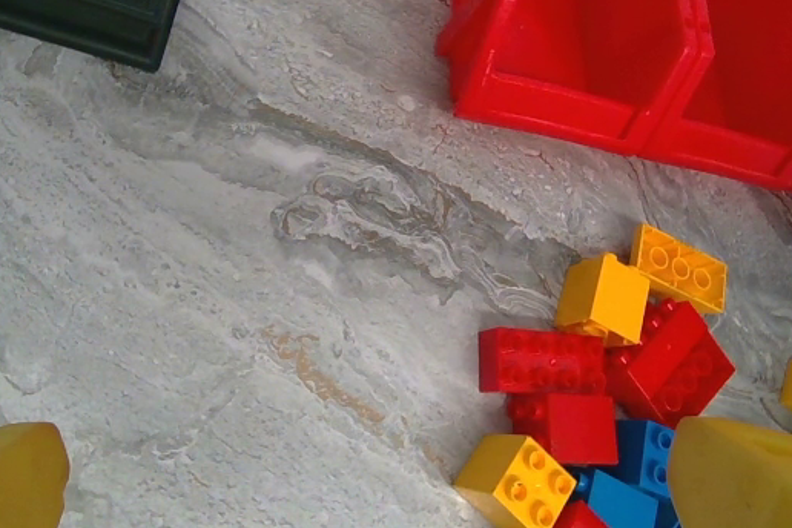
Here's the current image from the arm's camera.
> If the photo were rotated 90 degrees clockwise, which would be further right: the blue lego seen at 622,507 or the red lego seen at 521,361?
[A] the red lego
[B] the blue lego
[A]
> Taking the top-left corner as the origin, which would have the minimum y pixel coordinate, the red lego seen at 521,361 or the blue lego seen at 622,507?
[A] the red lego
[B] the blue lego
[A]
